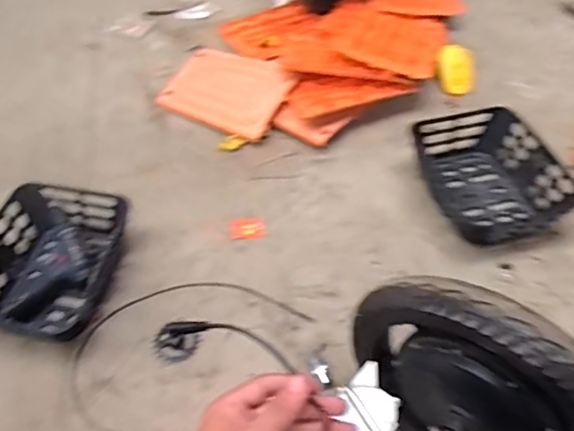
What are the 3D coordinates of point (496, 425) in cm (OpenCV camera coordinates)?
(26.4, 26.6, 67.8)

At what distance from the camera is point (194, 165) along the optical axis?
1.259 meters

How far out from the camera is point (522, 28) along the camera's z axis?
1.625 meters

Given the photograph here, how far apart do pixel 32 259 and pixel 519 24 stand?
1515 mm

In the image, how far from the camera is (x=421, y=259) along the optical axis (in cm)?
111.9

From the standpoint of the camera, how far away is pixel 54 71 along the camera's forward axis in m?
1.623

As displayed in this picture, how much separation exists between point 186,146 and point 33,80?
67.2 centimetres

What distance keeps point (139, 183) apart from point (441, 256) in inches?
27.32

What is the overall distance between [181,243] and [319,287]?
310 mm

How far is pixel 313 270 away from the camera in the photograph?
1.083m

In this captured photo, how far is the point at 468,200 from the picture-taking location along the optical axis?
1.201 metres

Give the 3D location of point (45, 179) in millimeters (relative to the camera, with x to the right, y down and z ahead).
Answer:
(-580, -86, 1217)

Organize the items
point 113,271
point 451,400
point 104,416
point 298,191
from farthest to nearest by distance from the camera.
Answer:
point 298,191 > point 113,271 > point 104,416 > point 451,400

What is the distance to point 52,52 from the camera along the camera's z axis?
1.626m

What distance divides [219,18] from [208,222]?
85.4 centimetres

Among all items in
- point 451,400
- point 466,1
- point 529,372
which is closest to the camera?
point 529,372

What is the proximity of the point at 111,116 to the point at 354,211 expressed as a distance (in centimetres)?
68.4

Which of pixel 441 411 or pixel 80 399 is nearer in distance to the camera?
pixel 441 411

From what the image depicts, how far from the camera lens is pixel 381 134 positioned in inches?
51.14

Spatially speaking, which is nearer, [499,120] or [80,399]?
[80,399]

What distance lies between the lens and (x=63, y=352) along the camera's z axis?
37.86 inches

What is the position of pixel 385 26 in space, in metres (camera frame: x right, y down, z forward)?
(0.277, -0.538, 1.515)
